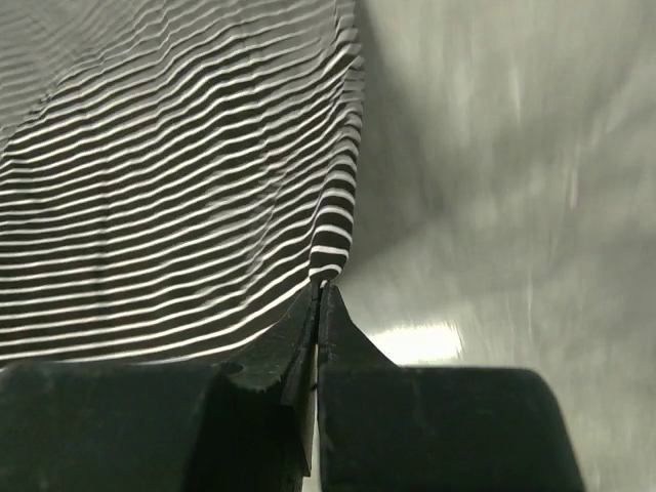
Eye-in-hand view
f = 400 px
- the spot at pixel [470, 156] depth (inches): 8.9
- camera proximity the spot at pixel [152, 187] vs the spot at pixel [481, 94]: spot at pixel [481, 94]
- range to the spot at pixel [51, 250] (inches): 11.3
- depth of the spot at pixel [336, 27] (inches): 9.6
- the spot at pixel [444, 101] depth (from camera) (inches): 9.0
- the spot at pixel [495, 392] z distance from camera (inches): 1.3
